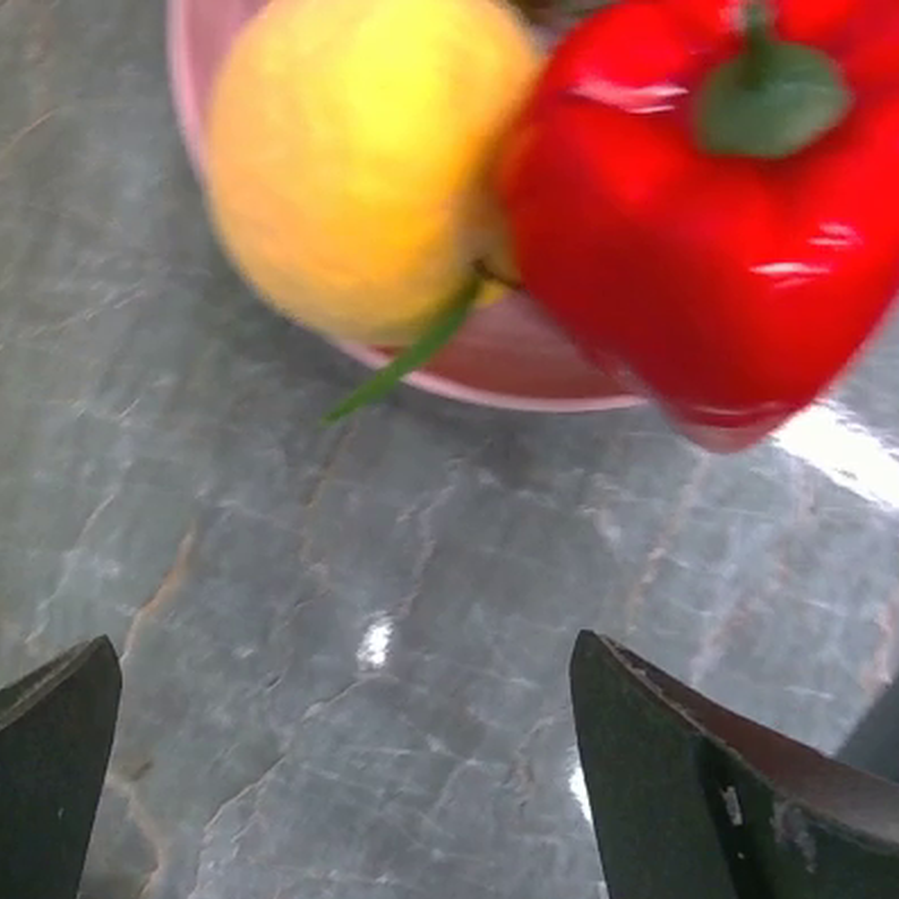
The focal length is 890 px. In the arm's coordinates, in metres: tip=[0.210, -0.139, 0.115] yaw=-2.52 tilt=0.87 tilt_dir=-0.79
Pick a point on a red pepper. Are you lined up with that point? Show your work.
Red pepper: pixel (725, 272)
Spot straight below the gripper: (414, 602)
Offset right in the picture ~ 0.058 m
Offset up in the picture ~ 0.058 m
Picture right, in the arm's axes = (cos(yaw), sin(yaw)) = (cos(-2.52), sin(-2.52)) = (-0.813, -0.582)
Picture up, in the arm's axes = (-sin(yaw), cos(yaw)) = (0.582, -0.813)
Move = offset right * picture right + offset up * picture up = 0.058 * (-0.813, -0.582) + 0.058 * (0.582, -0.813) = (-0.013, -0.081) m
Goal = tip + move = (0.210, -0.139) + (-0.013, -0.081) = (0.197, -0.220) m
Length of the move = sqrt((-0.013)**2 + (-0.081)**2) = 0.082 m
Lined up (within 0.02 m)? 0.082 >= 0.02, so no
